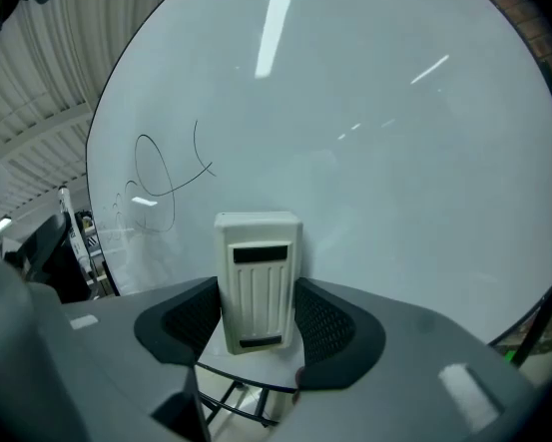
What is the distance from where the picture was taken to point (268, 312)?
0.342 feet

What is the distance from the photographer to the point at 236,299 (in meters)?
0.096

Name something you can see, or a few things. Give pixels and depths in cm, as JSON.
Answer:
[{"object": "eraser", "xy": [258, 277], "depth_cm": 9.7}]

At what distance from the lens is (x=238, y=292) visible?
0.313 ft

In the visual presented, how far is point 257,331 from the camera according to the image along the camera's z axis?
0.106 m

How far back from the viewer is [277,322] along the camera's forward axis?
4.25 inches

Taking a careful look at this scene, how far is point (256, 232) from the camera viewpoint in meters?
0.095

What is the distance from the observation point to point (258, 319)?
0.339 feet

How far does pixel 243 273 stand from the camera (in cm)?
9.3
